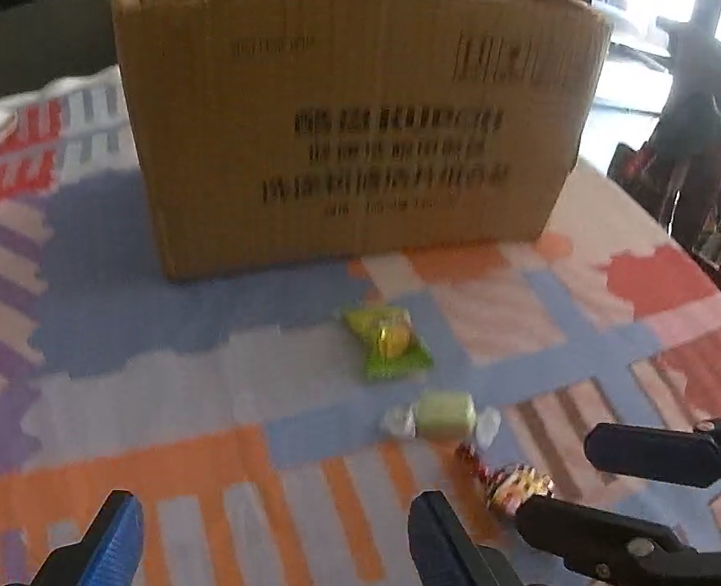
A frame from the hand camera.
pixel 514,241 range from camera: 313 mm
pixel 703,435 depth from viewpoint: 136 mm
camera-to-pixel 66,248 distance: 272 mm
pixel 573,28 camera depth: 204 mm
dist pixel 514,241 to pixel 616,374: 108 mm
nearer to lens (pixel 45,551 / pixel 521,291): pixel 45,551
